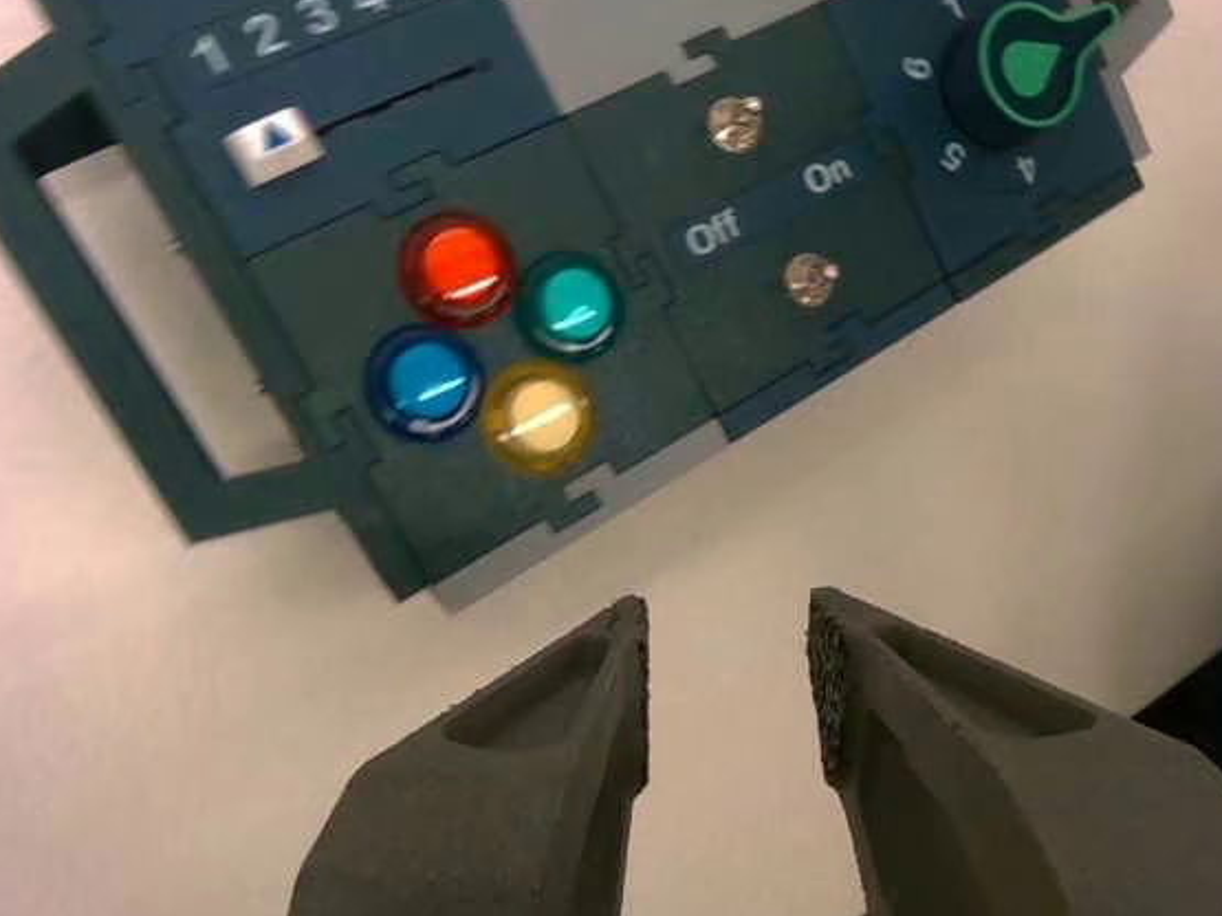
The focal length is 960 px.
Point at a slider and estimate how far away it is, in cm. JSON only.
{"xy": [274, 142], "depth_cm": 24.1}
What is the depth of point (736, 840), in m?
0.389
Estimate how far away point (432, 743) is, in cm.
8.9
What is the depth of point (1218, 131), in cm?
48.4
